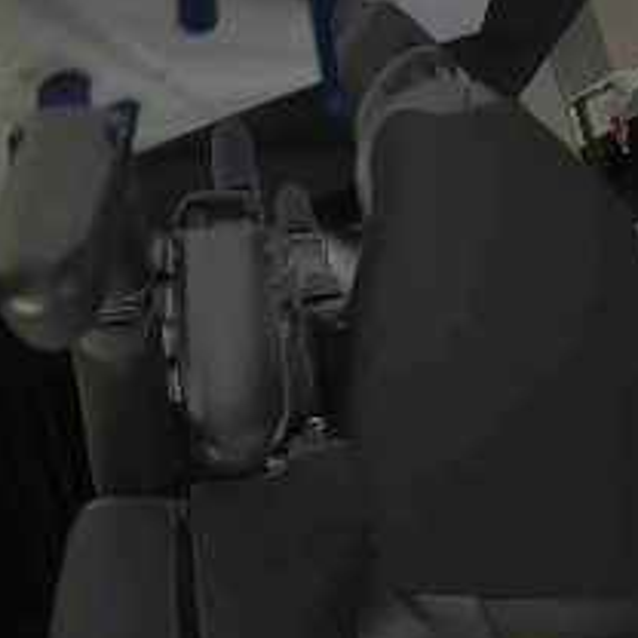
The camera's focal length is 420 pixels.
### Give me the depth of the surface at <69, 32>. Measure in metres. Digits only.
0.124

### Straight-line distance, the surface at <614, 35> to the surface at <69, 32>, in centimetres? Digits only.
166.6

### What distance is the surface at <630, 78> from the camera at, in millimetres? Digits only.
1195

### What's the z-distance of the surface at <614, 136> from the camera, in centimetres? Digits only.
134.2

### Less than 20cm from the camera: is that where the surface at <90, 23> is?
yes

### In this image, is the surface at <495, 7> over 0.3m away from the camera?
no

